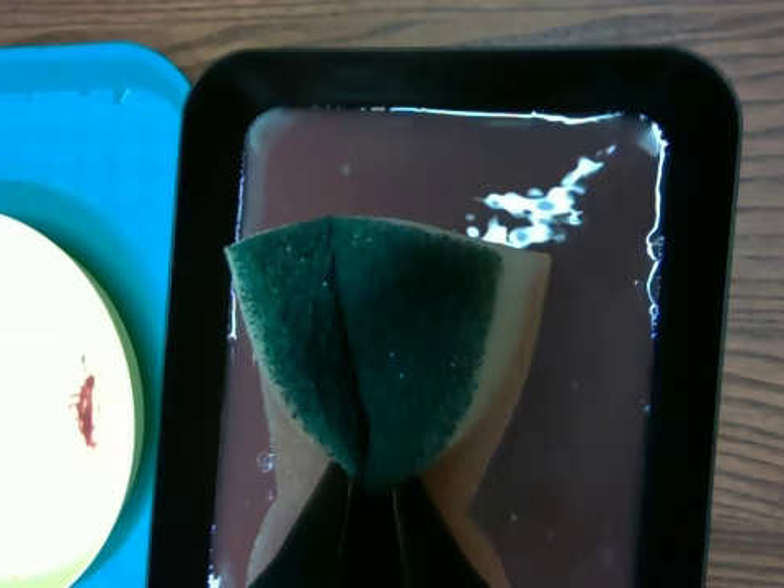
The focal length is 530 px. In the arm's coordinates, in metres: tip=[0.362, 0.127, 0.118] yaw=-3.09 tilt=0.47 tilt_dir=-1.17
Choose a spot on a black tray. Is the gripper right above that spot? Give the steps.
Black tray: at (655, 82)
Going straight down, the gripper lands at: (422, 380)
Error right in the image ≈ 0.080 m
Error up in the image ≈ 0.106 m
Image right, in the arm's axes = (cos(yaw), sin(yaw)) = (cos(-3.09), sin(-3.09)) = (-0.999, -0.052)
Image up, in the arm's axes = (-sin(yaw), cos(yaw)) = (0.052, -0.999)
Move = error right * image right + error up * image up = 0.080 * (-0.999, -0.052) + 0.106 * (0.052, -0.999) = (-0.074, -0.110) m
Target = tip + move = (0.362, 0.127) + (-0.074, -0.110) = (0.288, 0.017) m
Distance to move = sqrt((-0.074)^2 + (-0.110)^2) = 0.133 m
Lined up (within 0.02 m)? 0.133 >= 0.02, so no
